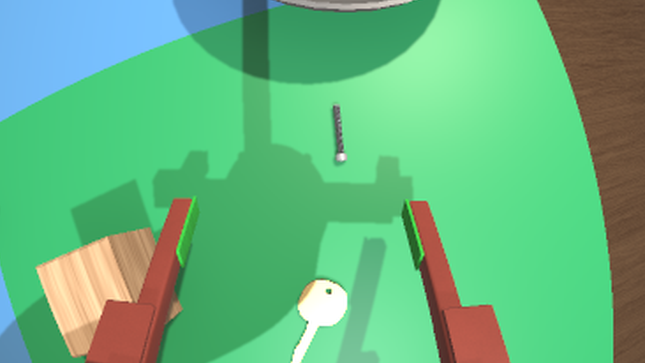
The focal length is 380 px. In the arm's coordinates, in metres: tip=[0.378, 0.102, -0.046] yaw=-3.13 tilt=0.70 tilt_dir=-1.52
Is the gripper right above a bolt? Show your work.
Bolt: at (339, 134)
Where the gripper would land if lowered vertically: (303, 203)
Offset right in the image ~ 0.019 m
Offset up in the image ~ 0.038 m
Image right, in the arm's axes = (cos(yaw), sin(yaw)) = (cos(-3.13), sin(-3.13)) = (-1.000, -0.012)
Image up, in the arm's axes = (-sin(yaw), cos(yaw)) = (0.012, -1.000)
Move = offset right * image right + offset up * image up = 0.019 * (-1.000, -0.012) + 0.038 * (0.012, -1.000) = (-0.019, -0.038) m
Goal = tip + move = (0.378, 0.102) + (-0.019, -0.038) = (0.359, 0.064) m
Length of the move = sqrt((-0.019)**2 + (-0.038)**2) = 0.042 m
Lined up (within 0.02 m)? 0.042 >= 0.02, so no
